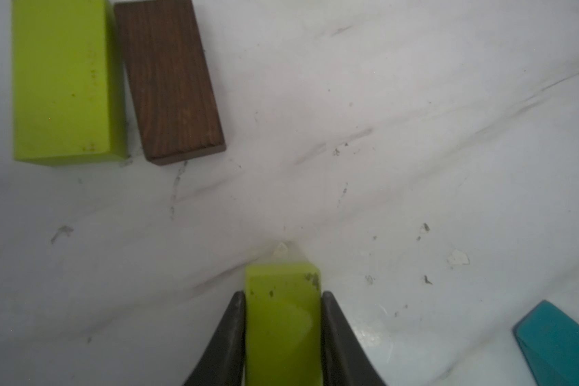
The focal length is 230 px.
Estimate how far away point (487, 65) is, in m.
0.138
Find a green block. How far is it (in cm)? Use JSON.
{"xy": [69, 104], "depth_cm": 8.2}
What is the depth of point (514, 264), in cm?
12.7
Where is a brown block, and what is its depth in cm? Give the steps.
Pixel: (178, 123)
Edge pixels: (129, 86), (207, 68)
Size in the image = √((207 − 129)² + (86 − 68)²) = 80 px
Actual size ≈ 2.9 cm
Distance = focal length × actual size ÷ size in the image = 230 × 2.9 ÷ 80 = 8.3 cm
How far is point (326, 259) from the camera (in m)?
0.109
